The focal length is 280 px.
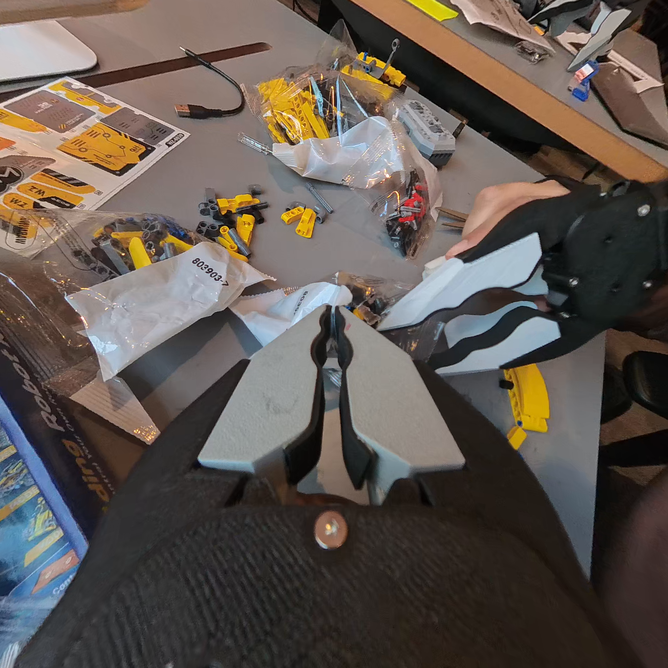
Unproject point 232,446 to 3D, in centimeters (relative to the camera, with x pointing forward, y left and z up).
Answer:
(6.8, 2.4, -2.7)

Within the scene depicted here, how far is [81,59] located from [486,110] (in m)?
0.574

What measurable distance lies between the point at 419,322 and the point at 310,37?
1.910 ft

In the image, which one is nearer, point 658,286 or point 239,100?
point 658,286

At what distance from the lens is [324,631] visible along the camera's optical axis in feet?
0.129

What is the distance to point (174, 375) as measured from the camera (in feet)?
0.588

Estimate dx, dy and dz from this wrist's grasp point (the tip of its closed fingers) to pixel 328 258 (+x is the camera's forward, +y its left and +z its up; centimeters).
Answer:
(10.8, 0.5, 5.5)

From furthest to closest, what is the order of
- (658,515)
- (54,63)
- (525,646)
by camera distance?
(54,63), (658,515), (525,646)

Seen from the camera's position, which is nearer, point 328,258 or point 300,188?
point 328,258

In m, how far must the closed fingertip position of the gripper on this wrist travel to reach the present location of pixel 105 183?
0.232

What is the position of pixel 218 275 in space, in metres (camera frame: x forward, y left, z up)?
(0.178, 0.073, 0.038)

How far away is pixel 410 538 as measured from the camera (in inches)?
1.92

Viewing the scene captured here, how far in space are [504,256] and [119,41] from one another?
1.586 feet

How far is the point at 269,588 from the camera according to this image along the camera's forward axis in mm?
43

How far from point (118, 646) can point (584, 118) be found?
2.081ft

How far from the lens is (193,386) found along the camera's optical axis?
179 millimetres

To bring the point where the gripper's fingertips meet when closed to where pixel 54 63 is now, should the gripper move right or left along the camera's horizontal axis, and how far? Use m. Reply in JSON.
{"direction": "left", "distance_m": 0.273}

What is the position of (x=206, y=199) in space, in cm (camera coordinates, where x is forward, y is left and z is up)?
(24.4, 11.1, 11.7)

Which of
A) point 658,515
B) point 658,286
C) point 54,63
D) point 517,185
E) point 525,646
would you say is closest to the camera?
point 525,646

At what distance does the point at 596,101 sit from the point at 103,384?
2.426 ft

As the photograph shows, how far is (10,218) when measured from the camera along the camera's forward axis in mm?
197

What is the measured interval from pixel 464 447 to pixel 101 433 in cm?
18.5

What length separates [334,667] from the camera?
0.037m

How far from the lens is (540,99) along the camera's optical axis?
41.0cm

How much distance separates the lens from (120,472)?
15.1cm

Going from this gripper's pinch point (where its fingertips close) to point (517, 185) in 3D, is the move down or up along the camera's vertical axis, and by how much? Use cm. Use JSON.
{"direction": "up", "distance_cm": 8.5}

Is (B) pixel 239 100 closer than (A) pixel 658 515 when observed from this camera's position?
No
